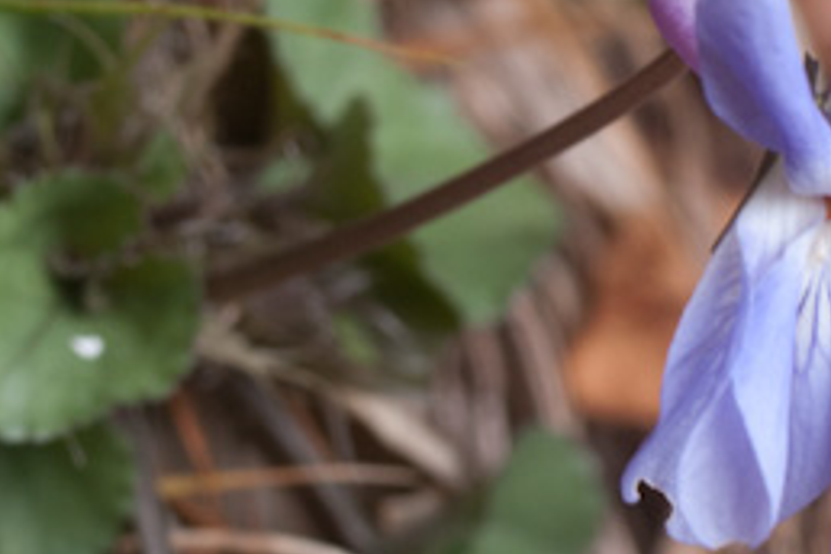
How far is the curved flower stem at (446, 191) from where the picture was taken?

The depth is 8.9 cm.

